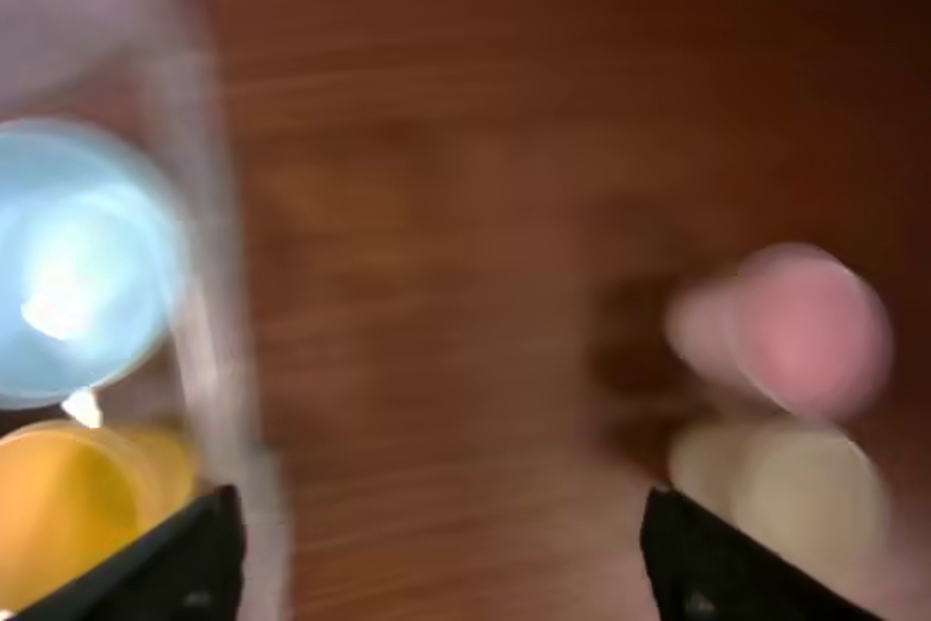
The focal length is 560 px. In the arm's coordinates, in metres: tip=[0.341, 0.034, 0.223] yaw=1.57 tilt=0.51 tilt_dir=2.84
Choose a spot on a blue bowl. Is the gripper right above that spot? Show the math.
Blue bowl: pixel (50, 238)
Spot straight below the gripper: (393, 390)
Offset right in the image ≈ -0.175 m
Offset up in the image ≈ 0.079 m
Image right, in the arm's axes = (cos(yaw), sin(yaw)) = (cos(1.57), sin(1.57)) = (0.001, 1.000)
Image up, in the arm's axes = (-sin(yaw), cos(yaw)) = (-1.000, 0.001)
Move = offset right × image right + offset up × image up = -0.175 × (0.001, 1.000) + 0.079 × (-1.000, 0.001) = (-0.079, -0.175) m
Target = tip + move = (0.341, 0.034) + (-0.079, -0.175) = (0.262, -0.141) m
Distance to move = √((-0.079)² + (-0.175)²) = 0.192 m
Lined up (within 0.02 m)? 0.192 ≥ 0.02, so no
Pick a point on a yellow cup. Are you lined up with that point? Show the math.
Yellow cup: pixel (69, 489)
Spot straight below the gripper: (393, 390)
Offset right in the image ≈ -0.128 m
Offset up in the image ≈ -0.028 m
Image right, in the arm's axes = (cos(yaw), sin(yaw)) = (cos(1.57), sin(1.57)) = (0.001, 1.000)
Image up, in the arm's axes = (-sin(yaw), cos(yaw)) = (-1.000, 0.001)
Move = offset right × image right + offset up × image up = -0.128 × (0.001, 1.000) + (-0.028) × (-1.000, 0.001) = (0.028, -0.128) m
Target = tip + move = (0.341, 0.034) + (0.028, -0.128) = (0.369, -0.094) m
Distance to move = √(0.028² + (-0.128)²) = 0.131 m
Lined up (within 0.02 m)? 0.131 ≥ 0.02, so no
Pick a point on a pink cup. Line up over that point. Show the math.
Pink cup: pixel (778, 330)
Spot straight below the gripper: (393, 390)
Offset right in the image ≈ 0.187 m
Offset up in the image ≈ 0.036 m
Image right, in the arm's axes = (cos(yaw), sin(yaw)) = (cos(1.57), sin(1.57)) = (0.001, 1.000)
Image up, in the arm's axes = (-sin(yaw), cos(yaw)) = (-1.000, 0.001)
Move = offset right × image right + offset up × image up = 0.187 × (0.001, 1.000) + 0.036 × (-1.000, 0.001) = (-0.036, 0.187) m
Target = tip + move = (0.341, 0.034) + (-0.036, 0.187) = (0.305, 0.221) m
Distance to move = √((-0.036)² + 0.187²) = 0.190 m
Lined up already (within 0.02 m)? 0.190 ≥ 0.02, so no
